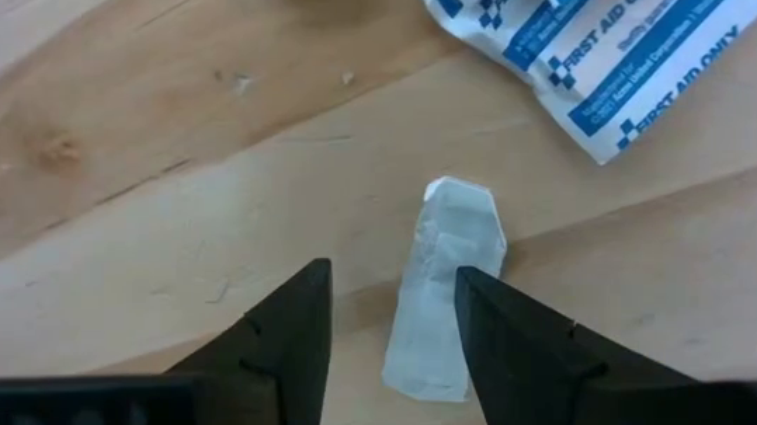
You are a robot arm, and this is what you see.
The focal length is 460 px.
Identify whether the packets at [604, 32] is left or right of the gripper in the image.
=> It's right for the packets at [604, 32].
